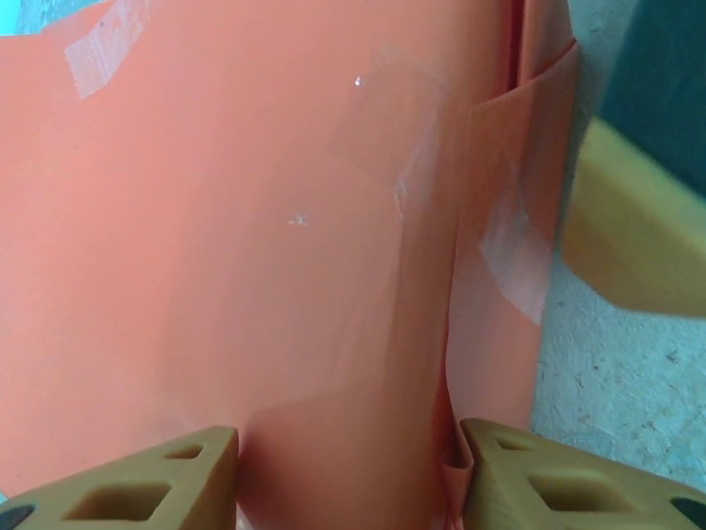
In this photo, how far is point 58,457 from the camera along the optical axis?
12.9 cm

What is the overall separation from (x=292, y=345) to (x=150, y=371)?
42 millimetres

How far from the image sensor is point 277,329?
0.090 metres

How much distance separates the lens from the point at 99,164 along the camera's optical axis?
0.416 ft

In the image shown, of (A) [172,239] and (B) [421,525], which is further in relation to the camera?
(A) [172,239]

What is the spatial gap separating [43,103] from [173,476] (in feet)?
0.411

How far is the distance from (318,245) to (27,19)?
38.8 cm

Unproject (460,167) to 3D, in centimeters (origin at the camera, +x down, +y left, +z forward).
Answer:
(-1.5, -1.7, 7.8)

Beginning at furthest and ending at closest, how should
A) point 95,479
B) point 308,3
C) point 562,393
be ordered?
point 562,393, point 308,3, point 95,479

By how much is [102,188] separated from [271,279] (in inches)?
2.50

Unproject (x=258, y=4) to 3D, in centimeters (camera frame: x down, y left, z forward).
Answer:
(-5.3, 1.9, 10.0)

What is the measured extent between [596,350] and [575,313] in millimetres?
10

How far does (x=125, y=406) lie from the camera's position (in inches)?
4.48

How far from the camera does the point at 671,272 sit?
0.225 ft

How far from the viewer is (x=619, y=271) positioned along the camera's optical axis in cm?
8.0

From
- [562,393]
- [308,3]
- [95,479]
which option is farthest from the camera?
[562,393]

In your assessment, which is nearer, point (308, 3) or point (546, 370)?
point (308, 3)

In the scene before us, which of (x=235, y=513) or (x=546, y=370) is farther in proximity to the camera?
(x=546, y=370)

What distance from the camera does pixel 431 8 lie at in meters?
0.080

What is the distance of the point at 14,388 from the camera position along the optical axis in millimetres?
144

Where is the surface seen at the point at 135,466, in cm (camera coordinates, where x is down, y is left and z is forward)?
(3.0, 3.3, 7.5)

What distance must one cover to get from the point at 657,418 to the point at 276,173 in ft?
0.333

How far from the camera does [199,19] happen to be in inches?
4.33
